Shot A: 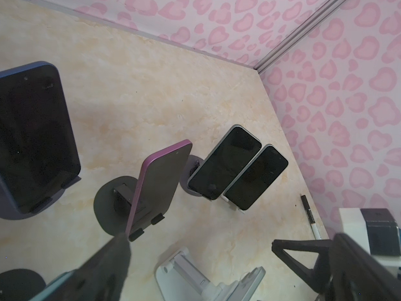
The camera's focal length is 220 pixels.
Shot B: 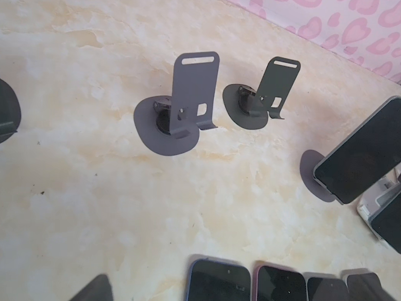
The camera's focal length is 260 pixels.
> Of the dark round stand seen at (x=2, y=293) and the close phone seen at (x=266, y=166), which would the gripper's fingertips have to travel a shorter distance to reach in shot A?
dark round stand
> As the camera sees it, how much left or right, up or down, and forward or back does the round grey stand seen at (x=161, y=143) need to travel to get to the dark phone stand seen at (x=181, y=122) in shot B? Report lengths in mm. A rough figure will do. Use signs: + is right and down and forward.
(+32, -22, -33)
